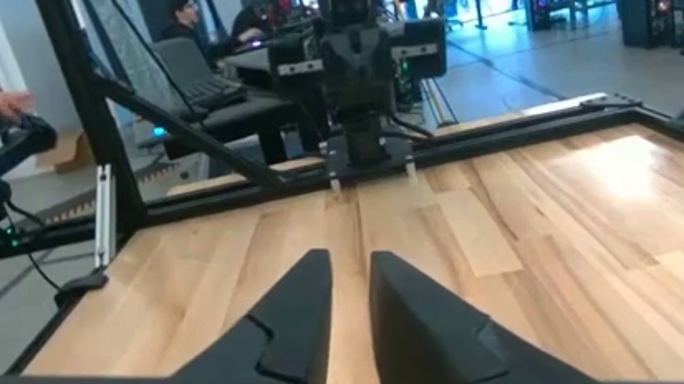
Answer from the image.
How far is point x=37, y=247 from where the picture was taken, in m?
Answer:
0.794 m
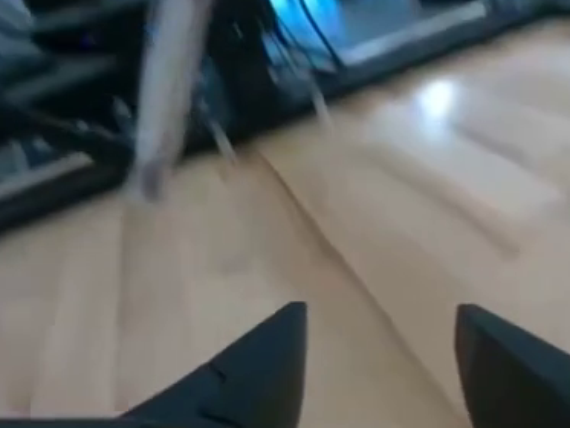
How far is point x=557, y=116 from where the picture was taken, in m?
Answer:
0.352 m
